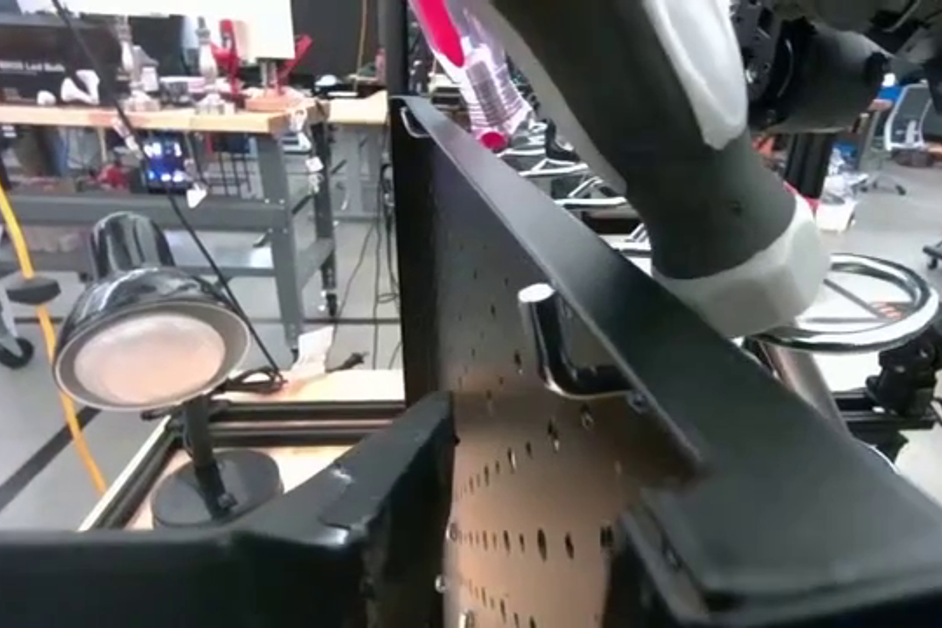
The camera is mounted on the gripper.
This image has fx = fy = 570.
Give the along-axis distance from the fingertip plane to the desk lamp. Give it in m. Answer in JSON.
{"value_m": 0.290}
Looking at this frame, should the TCP go left to align with the desk lamp? Answer in JSON.
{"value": true}
